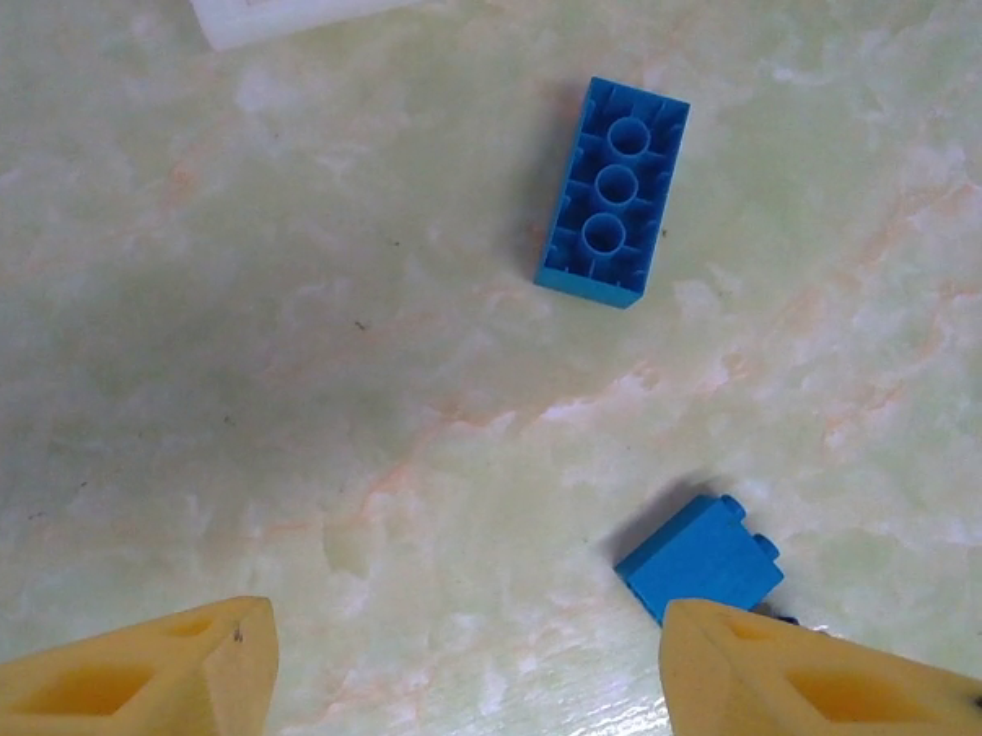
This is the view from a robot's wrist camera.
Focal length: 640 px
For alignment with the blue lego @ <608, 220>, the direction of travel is right.
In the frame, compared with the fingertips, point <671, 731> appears lower.
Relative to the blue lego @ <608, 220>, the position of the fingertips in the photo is lower.
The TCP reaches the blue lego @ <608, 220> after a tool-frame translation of 4.1 cm to the right, 2.3 cm up and 12.8 cm forward.
